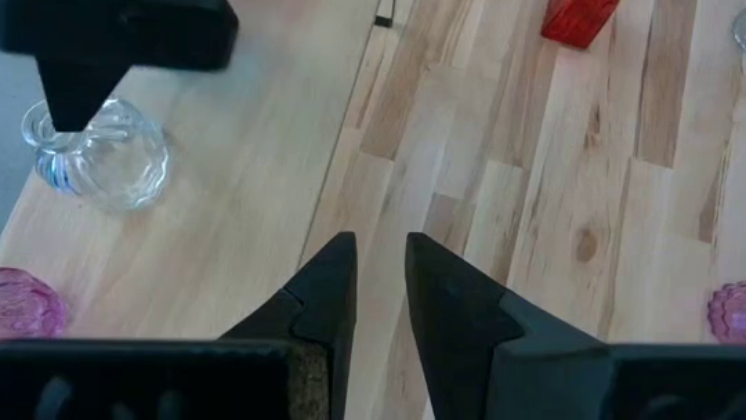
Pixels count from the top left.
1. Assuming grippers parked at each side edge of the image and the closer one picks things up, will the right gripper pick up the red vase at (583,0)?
yes
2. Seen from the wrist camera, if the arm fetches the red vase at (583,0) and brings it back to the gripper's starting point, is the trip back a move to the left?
yes
